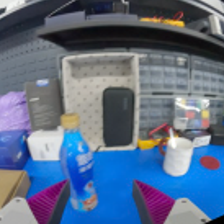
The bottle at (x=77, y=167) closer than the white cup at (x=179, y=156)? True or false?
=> True
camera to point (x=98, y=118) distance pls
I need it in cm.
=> 55.4 centimeters
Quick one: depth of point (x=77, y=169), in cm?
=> 21.5 centimeters
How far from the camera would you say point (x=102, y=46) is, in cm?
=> 58.8 centimeters
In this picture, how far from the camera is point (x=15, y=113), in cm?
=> 49.1 centimeters
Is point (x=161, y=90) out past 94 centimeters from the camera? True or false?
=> False
